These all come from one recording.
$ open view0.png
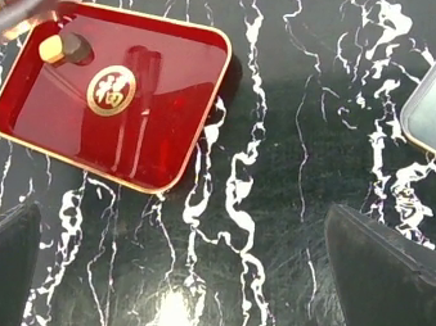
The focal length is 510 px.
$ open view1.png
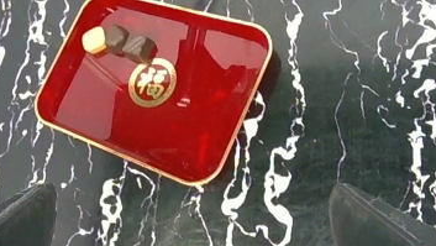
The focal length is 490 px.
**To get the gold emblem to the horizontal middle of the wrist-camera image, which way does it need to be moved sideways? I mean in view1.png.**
right

